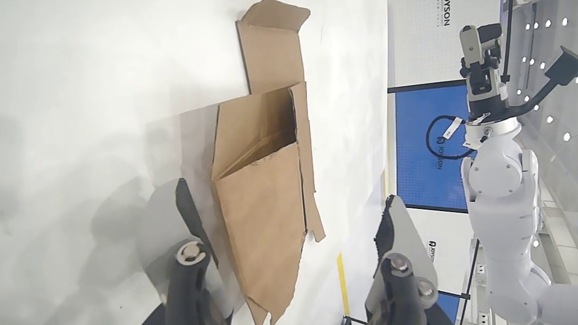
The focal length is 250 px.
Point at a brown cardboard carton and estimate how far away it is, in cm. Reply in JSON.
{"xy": [261, 169], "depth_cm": 15.5}
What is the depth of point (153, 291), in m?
0.133
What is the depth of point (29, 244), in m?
0.087
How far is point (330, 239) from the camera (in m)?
0.360
